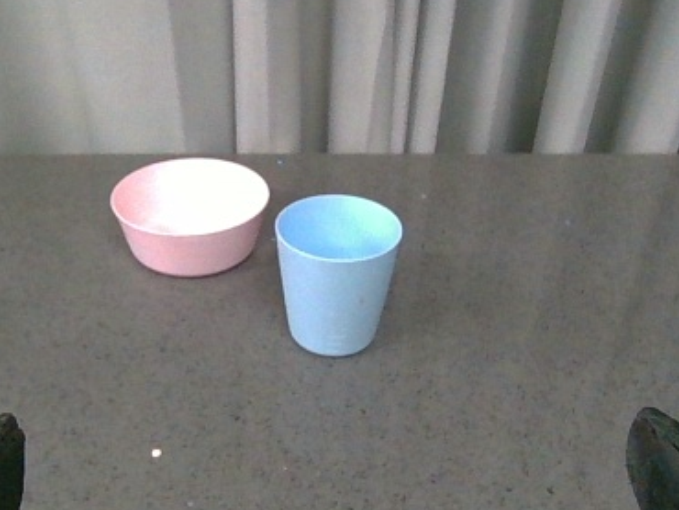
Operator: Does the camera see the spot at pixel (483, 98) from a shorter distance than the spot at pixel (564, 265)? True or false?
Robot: False
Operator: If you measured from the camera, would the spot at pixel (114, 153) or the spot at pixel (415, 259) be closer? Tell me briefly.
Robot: The spot at pixel (415, 259), it seems.
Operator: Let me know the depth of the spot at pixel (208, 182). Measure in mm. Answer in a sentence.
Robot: I'd estimate 606 millimeters.
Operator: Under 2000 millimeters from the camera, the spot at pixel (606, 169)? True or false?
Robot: True
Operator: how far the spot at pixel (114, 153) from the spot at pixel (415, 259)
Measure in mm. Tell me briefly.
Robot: 335 millimeters
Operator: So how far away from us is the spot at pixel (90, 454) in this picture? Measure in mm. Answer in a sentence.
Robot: That's 386 millimeters.
